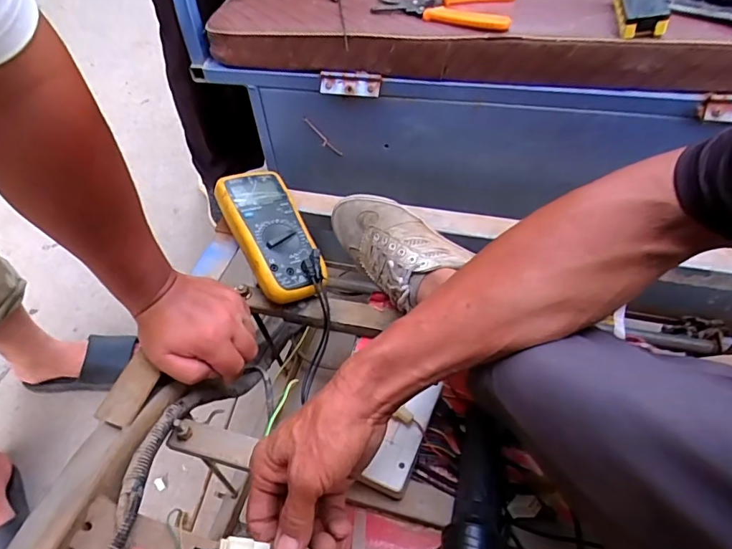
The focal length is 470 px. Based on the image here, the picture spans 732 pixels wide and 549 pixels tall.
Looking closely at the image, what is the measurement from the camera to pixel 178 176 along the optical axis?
1.301 m

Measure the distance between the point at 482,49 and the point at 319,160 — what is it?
257mm

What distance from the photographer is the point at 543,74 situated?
0.497 m

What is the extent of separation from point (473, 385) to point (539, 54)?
0.343 metres

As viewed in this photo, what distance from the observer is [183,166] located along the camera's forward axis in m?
1.320

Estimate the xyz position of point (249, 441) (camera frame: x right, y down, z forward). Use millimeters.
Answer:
(-115, 163, 463)

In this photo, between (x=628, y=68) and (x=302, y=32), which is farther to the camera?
(x=302, y=32)

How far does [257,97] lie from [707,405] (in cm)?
56.3

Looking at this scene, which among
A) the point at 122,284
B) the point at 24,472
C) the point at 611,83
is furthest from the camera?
the point at 24,472

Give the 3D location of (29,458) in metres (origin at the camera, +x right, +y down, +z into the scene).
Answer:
(-0.622, 0.339, 0.853)

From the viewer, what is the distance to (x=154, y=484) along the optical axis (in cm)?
82.4

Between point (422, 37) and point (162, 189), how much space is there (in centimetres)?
99.3

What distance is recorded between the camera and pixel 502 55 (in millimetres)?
490

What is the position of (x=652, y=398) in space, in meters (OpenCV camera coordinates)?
(0.140, 0.060, 0.238)

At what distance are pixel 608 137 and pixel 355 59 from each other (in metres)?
0.293

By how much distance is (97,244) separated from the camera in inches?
15.45

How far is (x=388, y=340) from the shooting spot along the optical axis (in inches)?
13.68

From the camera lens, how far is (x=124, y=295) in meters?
0.441

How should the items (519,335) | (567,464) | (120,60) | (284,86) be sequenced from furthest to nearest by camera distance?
(120,60) → (284,86) → (519,335) → (567,464)

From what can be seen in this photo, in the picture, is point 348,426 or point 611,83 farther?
point 611,83

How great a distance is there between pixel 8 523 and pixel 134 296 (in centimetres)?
57.5

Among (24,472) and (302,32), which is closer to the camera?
(302,32)

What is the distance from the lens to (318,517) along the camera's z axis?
371mm
